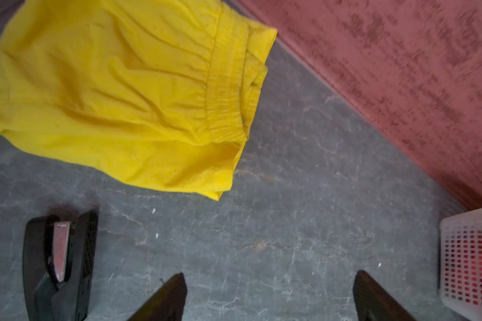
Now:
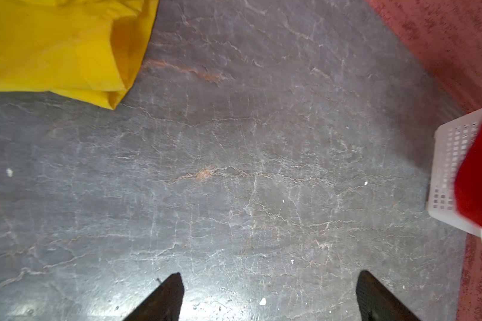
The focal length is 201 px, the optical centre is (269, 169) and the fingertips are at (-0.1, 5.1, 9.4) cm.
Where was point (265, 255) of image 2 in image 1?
[297, 320]
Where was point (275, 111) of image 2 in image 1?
[309, 202]
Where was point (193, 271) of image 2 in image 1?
out of view
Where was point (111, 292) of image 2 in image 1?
out of view
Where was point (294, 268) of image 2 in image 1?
out of view
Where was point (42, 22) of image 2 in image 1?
[195, 154]
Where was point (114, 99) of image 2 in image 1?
[220, 194]
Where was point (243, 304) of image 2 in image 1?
out of view
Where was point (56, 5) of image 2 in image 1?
[203, 145]
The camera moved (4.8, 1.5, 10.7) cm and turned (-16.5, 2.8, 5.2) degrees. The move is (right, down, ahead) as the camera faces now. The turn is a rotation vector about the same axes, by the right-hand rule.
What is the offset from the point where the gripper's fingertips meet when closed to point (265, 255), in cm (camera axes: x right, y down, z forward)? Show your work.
Same point in image 1: (297, 320)
Lens distortion: small
With the camera's turn undone = (297, 320) rotated by (16.5, -2.8, -5.2) degrees = (293, 241)
Parallax in x = 293 - 265 = 28 px
Pixels from centre = 293 - 269 = 24 px
Depth = (focal length * move right - pixels from centre * move ahead) / parallax = (201 * 4.8 - 24 * 10.7) / 28 = (964.8 - 256.8) / 28 = 708 / 28 = 25.3 cm
Right of the camera ~ -0.5 cm
Down from the camera ~ 10.2 cm
From the fingertips = (right, down, depth) - fingertips = (-0.5, 10.2, 25.3) - (-0.1, 5.1, 9.4) = (-0.4, 5.1, 15.9) cm
Would closing now pinch that exact spot? no
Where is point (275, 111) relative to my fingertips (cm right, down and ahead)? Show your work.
Same point in image 1: (309, 202)
Lens distortion: small, but non-square pixels can throw off triangulation
Estimated depth ~ 26.3 cm
Right of the camera ~ 0.7 cm
Down from the camera ~ -7.1 cm
From the fingertips = (right, down, depth) - fingertips = (0.7, -7.1, 26.3) - (-0.1, 5.1, 9.4) = (0.8, -12.2, 16.9) cm
Would closing now pinch that exact spot? no
